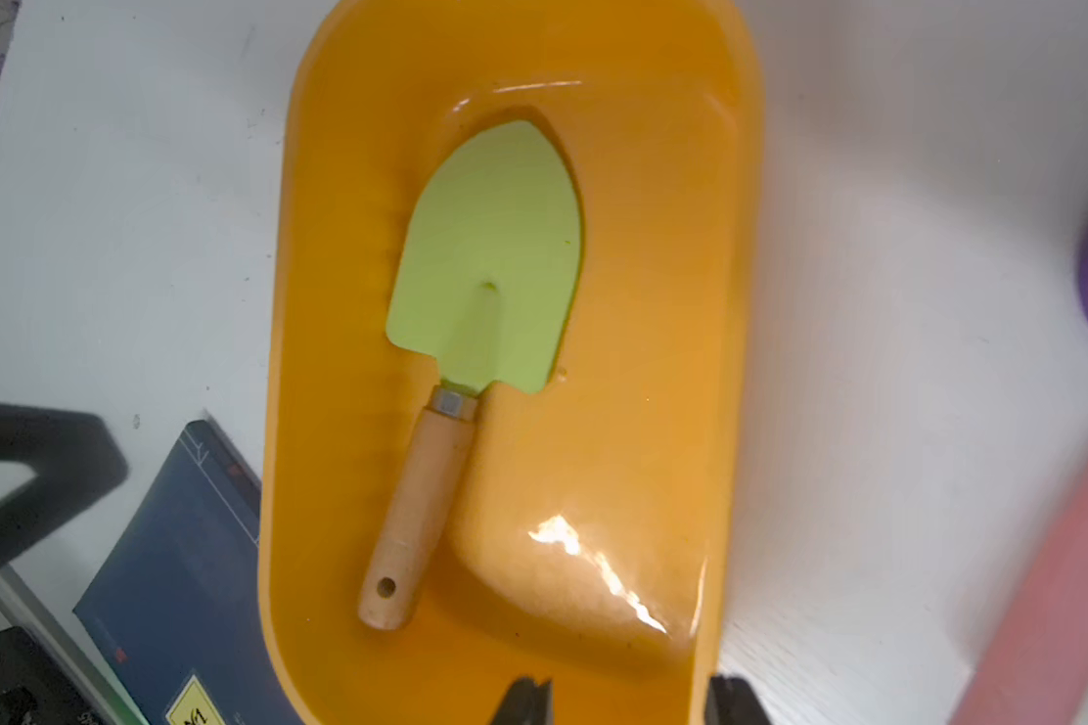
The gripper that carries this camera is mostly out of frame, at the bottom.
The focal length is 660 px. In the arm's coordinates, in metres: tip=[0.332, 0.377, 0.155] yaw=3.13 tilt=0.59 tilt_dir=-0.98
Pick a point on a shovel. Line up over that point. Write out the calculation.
Shovel: pixel (495, 231)
Going straight down, the gripper lands at: (759, 502)
Gap right in the image ≈ -0.100 m
Gap up in the image ≈ 0.093 m
Image right, in the arm's axes = (cos(yaw), sin(yaw)) = (cos(3.13), sin(3.13)) = (-1.000, 0.012)
Image up, in the arm's axes = (-sin(yaw), cos(yaw)) = (-0.012, -1.000)
Move = gap right · image right + gap up · image up = -0.100 · (-1.000, 0.012) + 0.093 · (-0.012, -1.000) = (0.099, -0.094) m
New position = tip + move = (0.332, 0.377) + (0.099, -0.094) = (0.431, 0.283) m
Length of the move = √(0.099² + (-0.094)²) = 0.137 m
Lined up already (within 0.02 m)? 0.137 ≥ 0.02, so no
